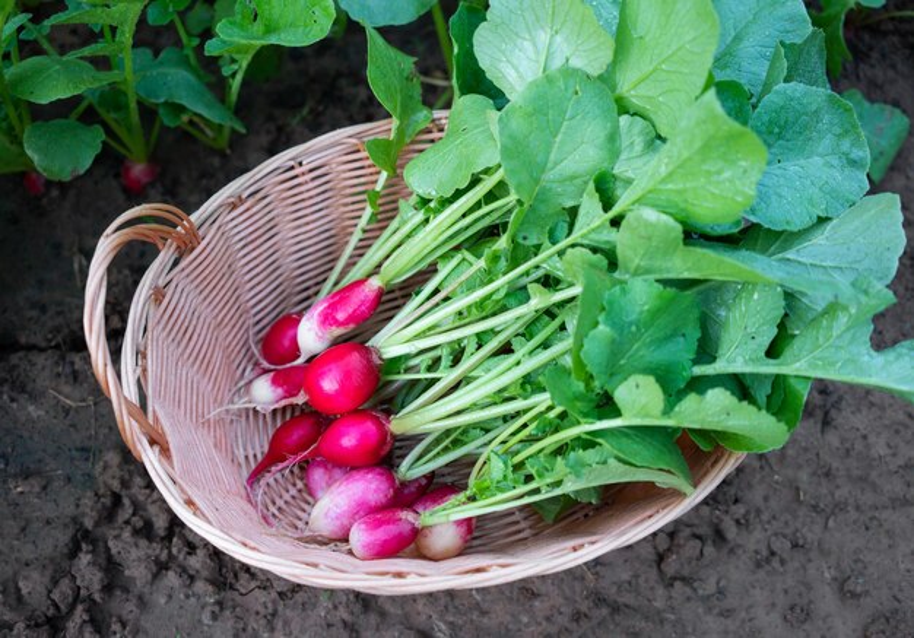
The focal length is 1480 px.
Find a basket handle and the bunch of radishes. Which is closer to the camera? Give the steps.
Basket handle: at (98, 295), depth ≈ 75.3 cm
Bunch of radishes: at (343, 434), depth ≈ 83.2 cm
Comparison: 75.3 < 83.2
Answer: basket handle
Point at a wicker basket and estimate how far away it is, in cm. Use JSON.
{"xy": [213, 354], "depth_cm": 88.1}
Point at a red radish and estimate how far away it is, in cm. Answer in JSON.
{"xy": [321, 323], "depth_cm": 85.3}
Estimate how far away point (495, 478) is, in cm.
77.4
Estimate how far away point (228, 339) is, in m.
0.896
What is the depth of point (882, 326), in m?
1.008
